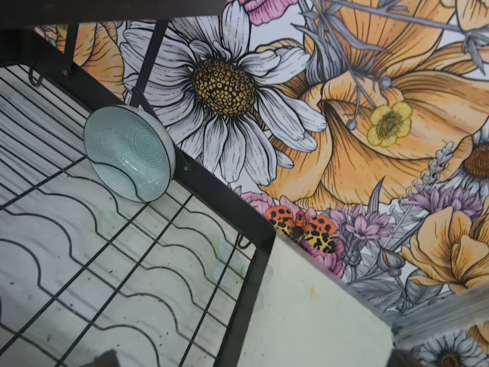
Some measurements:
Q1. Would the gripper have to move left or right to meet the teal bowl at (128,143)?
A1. Left.

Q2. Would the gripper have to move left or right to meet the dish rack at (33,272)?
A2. Left.

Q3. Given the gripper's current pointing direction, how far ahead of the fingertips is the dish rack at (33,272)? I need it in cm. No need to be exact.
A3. 14cm.

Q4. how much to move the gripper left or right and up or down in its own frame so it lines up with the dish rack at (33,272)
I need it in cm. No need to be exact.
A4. Left: 20cm / down: 7cm.

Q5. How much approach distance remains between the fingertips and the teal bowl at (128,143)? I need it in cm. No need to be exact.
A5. 28cm.

